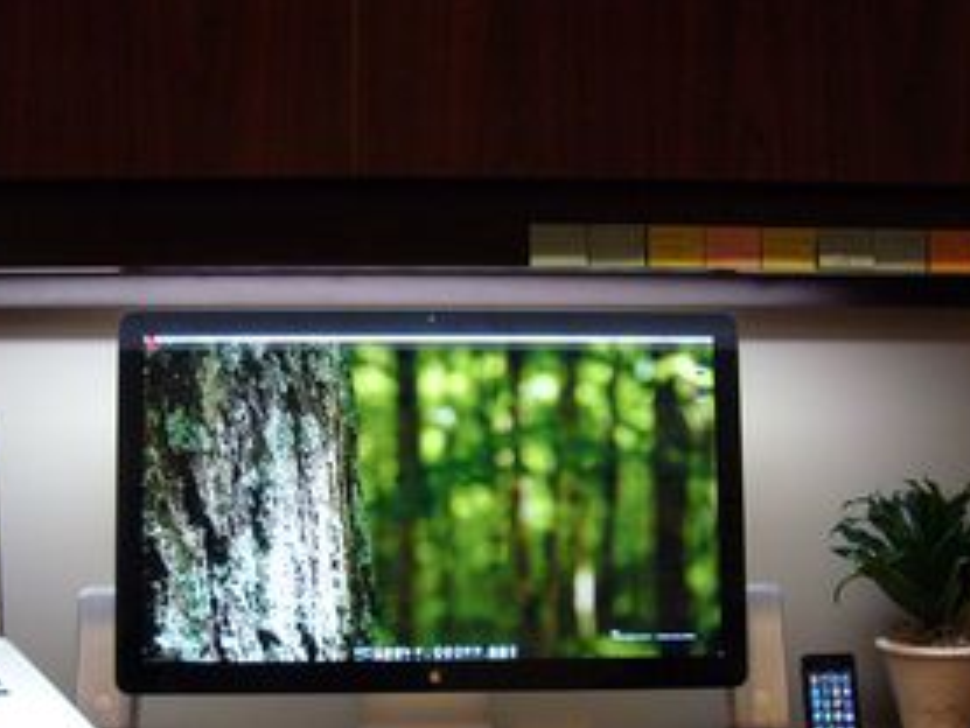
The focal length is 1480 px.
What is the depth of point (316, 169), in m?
1.32
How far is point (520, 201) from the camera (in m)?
1.35
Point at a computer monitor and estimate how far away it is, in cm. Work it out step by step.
Position in the image: (425, 519)
Endpoints: (117, 519), (740, 512)
Span in the image = √((740 − 117)² + (519 − 512)²) = 623 px
Physical span ≈ 59.8 cm
Distance from the camera = focal length × physical span ÷ span in the image = 1480 × 59.8 ÷ 623 = 142.1 cm
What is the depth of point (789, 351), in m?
1.63
